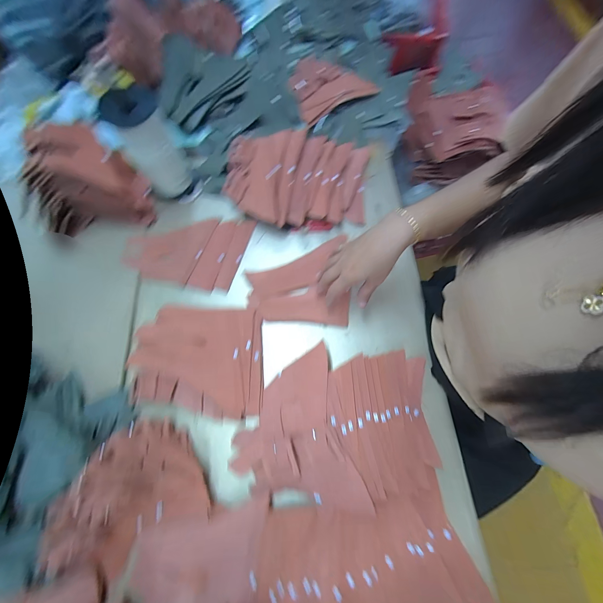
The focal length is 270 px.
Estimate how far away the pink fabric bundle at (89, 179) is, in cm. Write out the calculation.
Endpoints: (26, 184), (149, 184)
True span ≈ 23.5 cm
Apparent span = 149 - 26 = 123 px
Depth = focal length · true span / apparent span = 270 · 23.5 / 123 = 51.6 cm
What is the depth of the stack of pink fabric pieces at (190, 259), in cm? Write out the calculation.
Endpoints: (125, 250), (243, 256)
True span ≈ 23.6 cm
Apparent span = √((243 - 125)² + (256 - 250)²) = 118 px
Depth = focal length · true span / apparent span = 270 · 23.6 / 118 = 54.0 cm
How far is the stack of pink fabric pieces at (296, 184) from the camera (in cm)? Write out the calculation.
Endpoints: (225, 179), (363, 179)
True span ≈ 26.7 cm
Apparent span = 363 - 225 = 138 px
Depth = focal length · true span / apparent span = 270 · 26.7 / 138 = 52.2 cm
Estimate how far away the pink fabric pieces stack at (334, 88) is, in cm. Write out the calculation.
Endpoints: (302, 119), (373, 83)
True span ≈ 18.1 cm
Apparent span = √((373 - 302)² + (119 - 83)²) = 80 px
Depth = focal length · true span / apparent span = 270 · 18.1 / 80 = 61.1 cm
